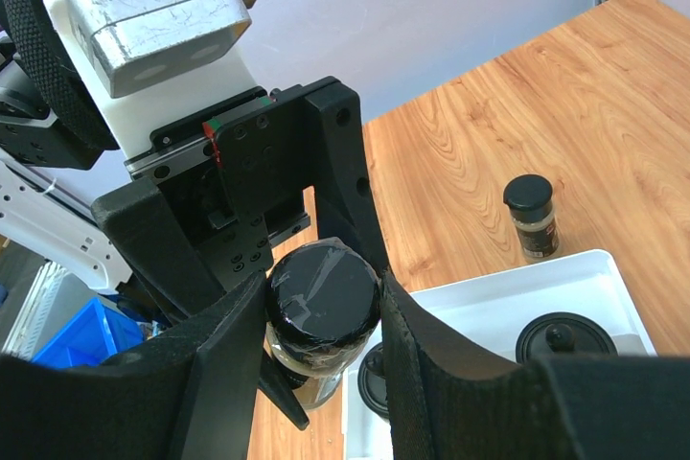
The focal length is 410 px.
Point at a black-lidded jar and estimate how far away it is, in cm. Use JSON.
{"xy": [323, 294], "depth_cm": 14.0}
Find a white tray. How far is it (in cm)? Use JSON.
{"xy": [490, 304], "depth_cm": 43.4}
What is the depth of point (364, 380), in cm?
33.5
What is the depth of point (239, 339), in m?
0.106
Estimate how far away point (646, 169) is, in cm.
43.6
